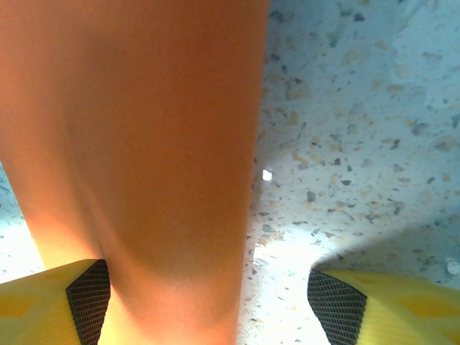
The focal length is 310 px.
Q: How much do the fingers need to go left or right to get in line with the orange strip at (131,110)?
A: Left by 20 mm.
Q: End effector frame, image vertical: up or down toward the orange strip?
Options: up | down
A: up
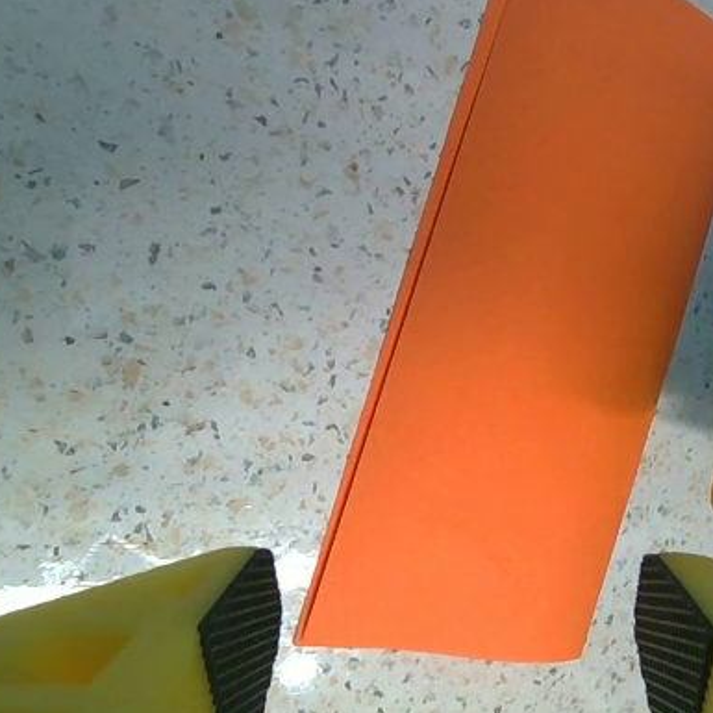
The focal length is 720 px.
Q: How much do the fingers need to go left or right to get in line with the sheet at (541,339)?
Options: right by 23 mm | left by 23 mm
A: right by 23 mm
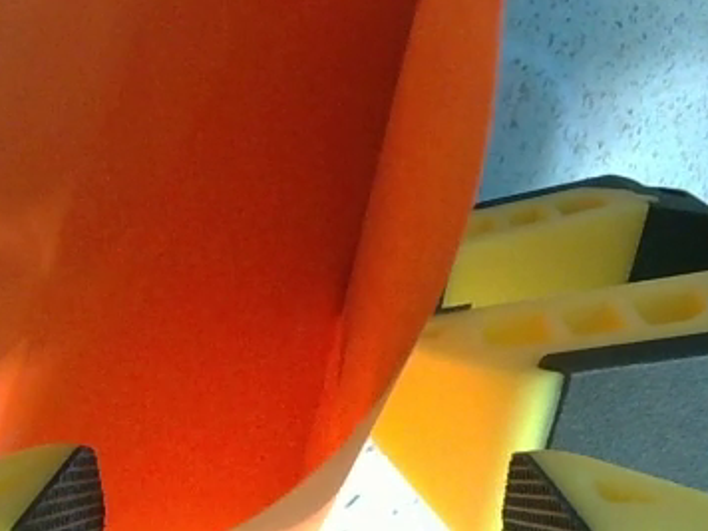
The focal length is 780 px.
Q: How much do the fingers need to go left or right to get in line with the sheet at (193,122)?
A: Left by 17 mm.
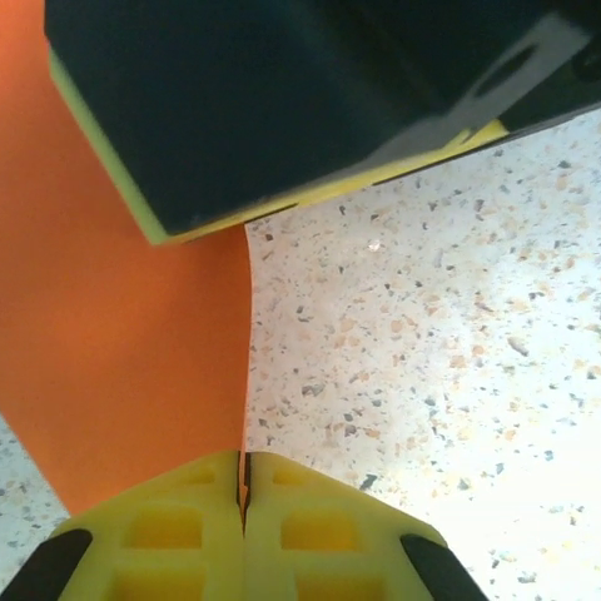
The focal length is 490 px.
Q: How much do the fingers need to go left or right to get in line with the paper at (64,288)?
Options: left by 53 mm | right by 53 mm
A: left by 53 mm
